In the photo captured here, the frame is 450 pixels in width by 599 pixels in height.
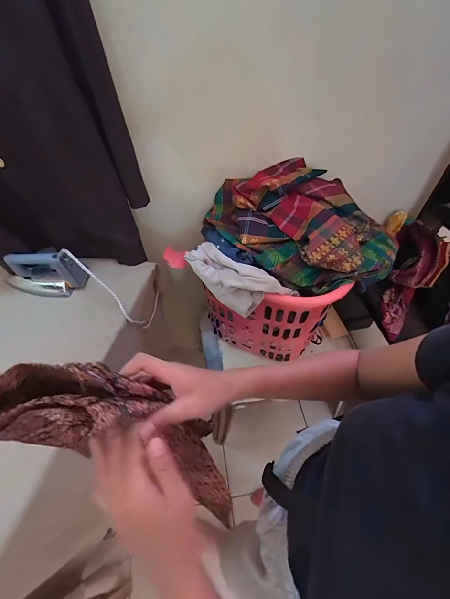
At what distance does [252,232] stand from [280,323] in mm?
259

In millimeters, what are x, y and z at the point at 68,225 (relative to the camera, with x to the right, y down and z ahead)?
(-412, -195, 712)

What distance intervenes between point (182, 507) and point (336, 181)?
0.76m

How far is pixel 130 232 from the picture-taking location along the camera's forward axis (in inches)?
28.92

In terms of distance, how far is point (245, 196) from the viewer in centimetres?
72.6

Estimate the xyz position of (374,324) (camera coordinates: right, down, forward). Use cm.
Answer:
(72.1, 11.9, 131.2)

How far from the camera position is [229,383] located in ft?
1.06

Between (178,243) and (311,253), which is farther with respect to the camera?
(178,243)

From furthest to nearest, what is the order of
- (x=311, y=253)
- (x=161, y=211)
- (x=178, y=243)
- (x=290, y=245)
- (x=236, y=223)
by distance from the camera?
1. (x=178, y=243)
2. (x=161, y=211)
3. (x=236, y=223)
4. (x=290, y=245)
5. (x=311, y=253)

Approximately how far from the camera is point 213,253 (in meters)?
0.71

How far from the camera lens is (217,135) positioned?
0.75 m

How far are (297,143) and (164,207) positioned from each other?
0.44 m

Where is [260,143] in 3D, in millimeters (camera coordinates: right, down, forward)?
(95, -422, 735)

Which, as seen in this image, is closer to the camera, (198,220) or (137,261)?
(137,261)

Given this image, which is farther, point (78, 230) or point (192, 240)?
point (192, 240)

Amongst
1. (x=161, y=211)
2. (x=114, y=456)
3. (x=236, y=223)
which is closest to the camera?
(x=114, y=456)

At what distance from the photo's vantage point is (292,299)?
0.63 meters

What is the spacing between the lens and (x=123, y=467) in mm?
252

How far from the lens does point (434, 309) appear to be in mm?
756

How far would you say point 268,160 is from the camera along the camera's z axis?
32.12 inches

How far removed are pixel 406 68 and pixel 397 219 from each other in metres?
0.57

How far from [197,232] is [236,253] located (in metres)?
0.36

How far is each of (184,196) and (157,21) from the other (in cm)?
40.5
